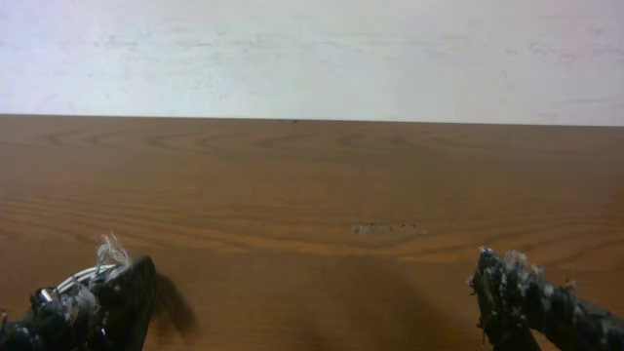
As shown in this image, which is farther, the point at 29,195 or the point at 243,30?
the point at 243,30

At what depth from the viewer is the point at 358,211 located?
377mm

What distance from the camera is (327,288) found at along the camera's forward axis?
0.287m

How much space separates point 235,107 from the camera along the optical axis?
1.985 feet

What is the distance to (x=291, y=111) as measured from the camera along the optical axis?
0.597 metres

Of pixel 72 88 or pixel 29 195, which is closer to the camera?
pixel 29 195

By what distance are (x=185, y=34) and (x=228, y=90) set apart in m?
0.115

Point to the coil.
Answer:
(72, 283)

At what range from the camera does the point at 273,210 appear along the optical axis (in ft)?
1.254

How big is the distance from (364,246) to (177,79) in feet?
1.537

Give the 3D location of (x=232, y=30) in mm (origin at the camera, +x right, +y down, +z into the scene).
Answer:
(-130, -243, 533)

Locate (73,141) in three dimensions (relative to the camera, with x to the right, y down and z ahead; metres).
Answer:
(-0.411, -0.056, 0.547)

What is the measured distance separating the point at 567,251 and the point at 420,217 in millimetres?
144

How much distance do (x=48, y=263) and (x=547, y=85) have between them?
747 millimetres

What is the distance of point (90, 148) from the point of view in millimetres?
524

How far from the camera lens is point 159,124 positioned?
1.983ft

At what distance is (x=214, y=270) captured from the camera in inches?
12.05

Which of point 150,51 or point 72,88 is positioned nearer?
point 150,51
